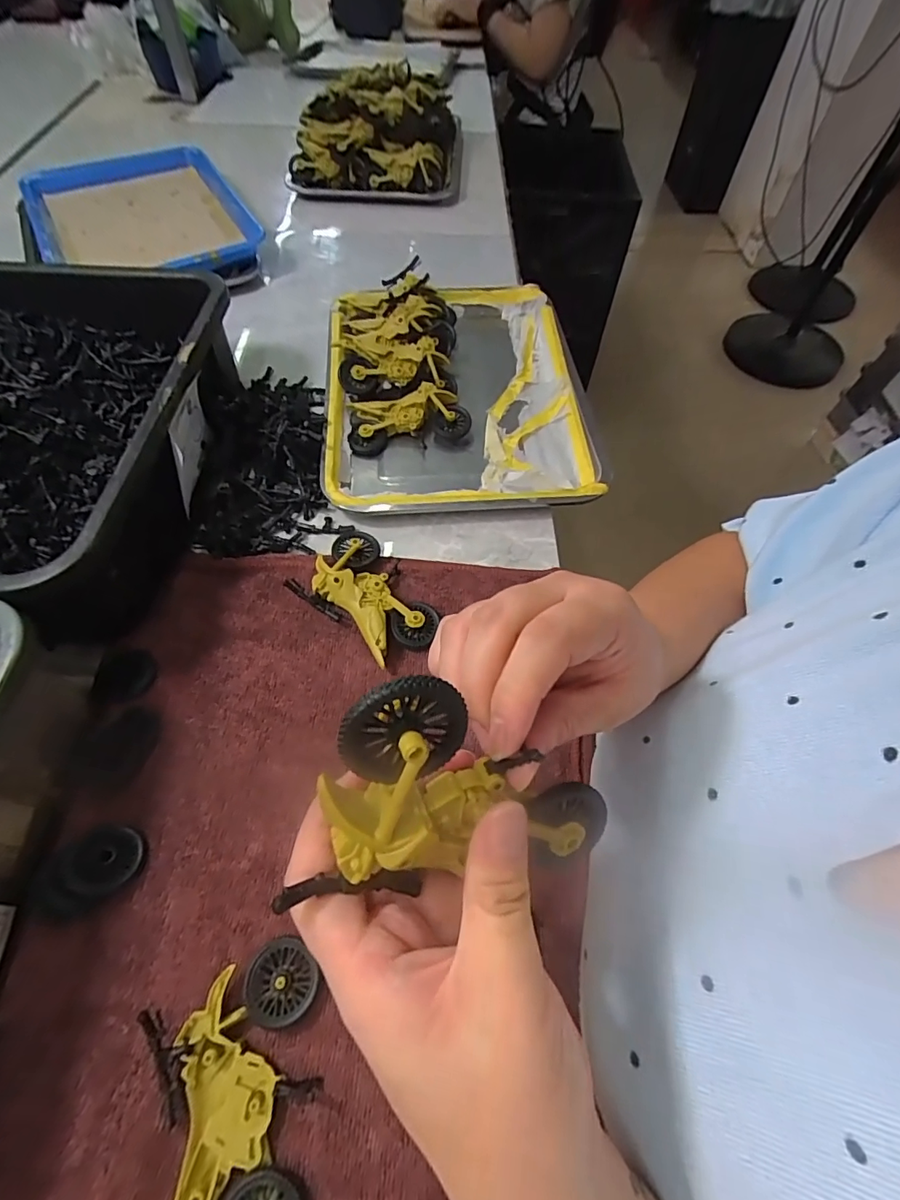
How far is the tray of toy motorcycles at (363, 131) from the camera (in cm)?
77.3
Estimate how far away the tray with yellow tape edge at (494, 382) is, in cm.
51.9
